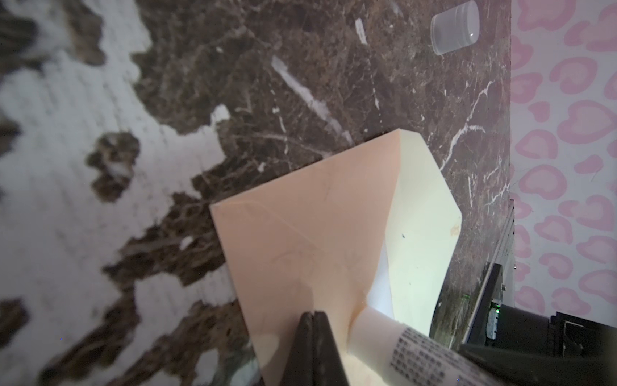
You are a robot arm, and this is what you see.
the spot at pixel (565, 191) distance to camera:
477 mm
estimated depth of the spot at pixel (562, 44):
412 mm
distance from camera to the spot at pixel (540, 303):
572 mm
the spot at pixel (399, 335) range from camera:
109 mm
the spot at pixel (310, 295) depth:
99 mm
